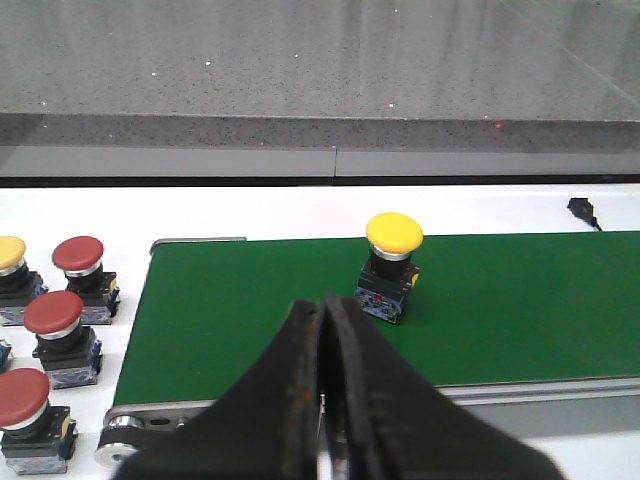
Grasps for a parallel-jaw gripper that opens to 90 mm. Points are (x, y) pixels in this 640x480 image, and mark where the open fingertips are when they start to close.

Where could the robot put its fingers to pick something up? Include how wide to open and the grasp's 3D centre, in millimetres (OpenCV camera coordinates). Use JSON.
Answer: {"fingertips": [[346, 253], [433, 269]], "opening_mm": 59, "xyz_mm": [46, 29, 331]}

